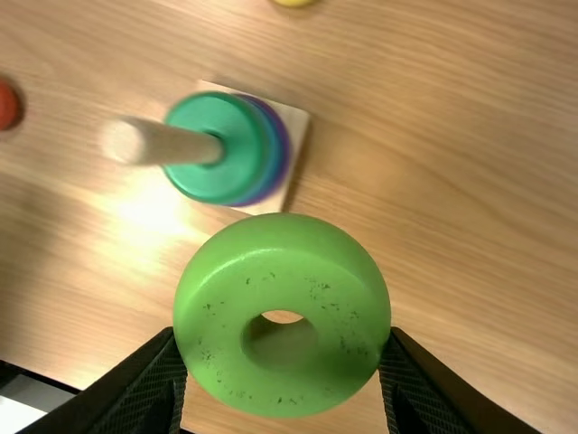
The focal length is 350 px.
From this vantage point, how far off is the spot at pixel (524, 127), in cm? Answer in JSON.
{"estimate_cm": 26.1}
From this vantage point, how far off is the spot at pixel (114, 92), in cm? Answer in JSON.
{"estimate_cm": 27.5}
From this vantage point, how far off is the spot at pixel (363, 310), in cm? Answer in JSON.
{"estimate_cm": 7.9}
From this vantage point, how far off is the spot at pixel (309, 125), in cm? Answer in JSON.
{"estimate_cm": 27.0}
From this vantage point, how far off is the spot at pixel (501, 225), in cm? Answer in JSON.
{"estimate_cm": 27.5}
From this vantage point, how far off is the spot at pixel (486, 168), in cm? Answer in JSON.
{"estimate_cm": 26.8}
